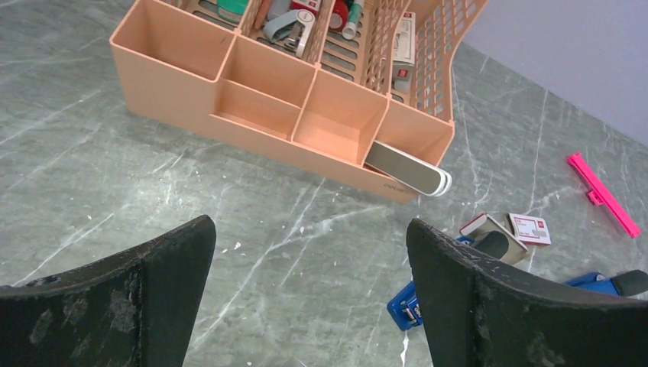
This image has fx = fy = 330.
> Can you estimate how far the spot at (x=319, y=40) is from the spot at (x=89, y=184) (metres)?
approx. 0.258 metres
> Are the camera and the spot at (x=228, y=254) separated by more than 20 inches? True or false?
false
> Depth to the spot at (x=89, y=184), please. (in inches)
approx. 11.3 inches
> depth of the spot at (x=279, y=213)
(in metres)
approx. 0.341 metres
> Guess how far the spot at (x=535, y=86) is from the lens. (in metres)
approx. 0.641 metres
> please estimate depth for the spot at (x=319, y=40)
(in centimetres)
approx. 34.5 centimetres
